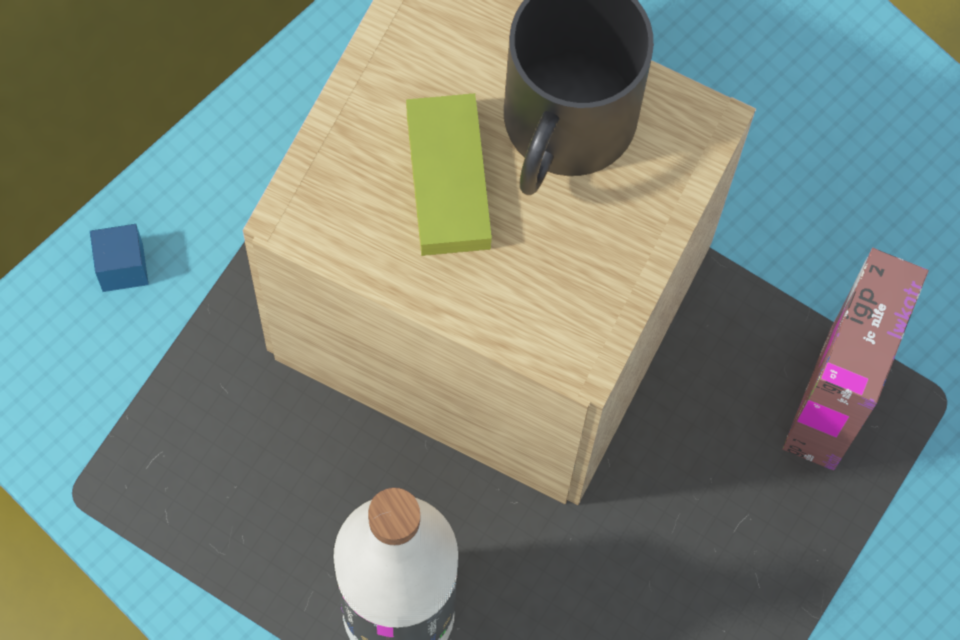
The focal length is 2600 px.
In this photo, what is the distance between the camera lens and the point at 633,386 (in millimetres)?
1757

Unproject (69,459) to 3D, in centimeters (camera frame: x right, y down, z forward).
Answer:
(-28.4, 9.7, 179.6)

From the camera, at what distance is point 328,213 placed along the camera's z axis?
158.0 centimetres

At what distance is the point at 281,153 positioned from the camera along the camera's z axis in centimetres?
186.5

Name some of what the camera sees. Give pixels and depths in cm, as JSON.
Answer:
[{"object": "mug", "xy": [577, 71], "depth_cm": 160.6}, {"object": "block", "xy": [119, 257], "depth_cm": 179.1}]

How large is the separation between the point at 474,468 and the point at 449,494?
0.083 feet

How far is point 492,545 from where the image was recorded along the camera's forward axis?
1.783 m

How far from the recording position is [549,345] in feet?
5.111

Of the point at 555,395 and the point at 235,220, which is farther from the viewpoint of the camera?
the point at 235,220

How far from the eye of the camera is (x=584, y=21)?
61.53 inches

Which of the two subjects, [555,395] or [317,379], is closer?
[555,395]

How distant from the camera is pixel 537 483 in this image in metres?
1.777

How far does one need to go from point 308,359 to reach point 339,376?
2.4 centimetres

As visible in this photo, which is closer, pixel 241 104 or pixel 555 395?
pixel 555 395

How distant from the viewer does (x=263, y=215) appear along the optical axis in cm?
157.8

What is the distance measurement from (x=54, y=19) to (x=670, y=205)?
71.7cm

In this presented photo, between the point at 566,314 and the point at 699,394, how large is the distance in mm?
279

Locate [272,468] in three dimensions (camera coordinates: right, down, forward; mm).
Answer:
(-144, 103, 1796)
